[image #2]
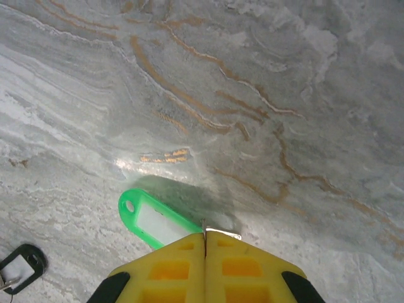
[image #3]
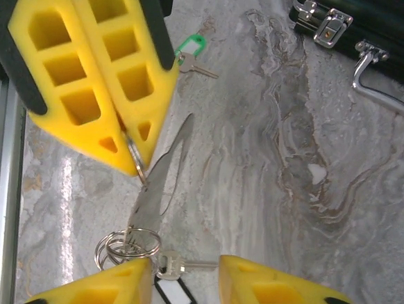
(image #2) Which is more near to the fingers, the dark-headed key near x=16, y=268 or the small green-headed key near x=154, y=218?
small green-headed key
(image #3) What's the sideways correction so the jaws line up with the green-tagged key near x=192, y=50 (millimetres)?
right: 12
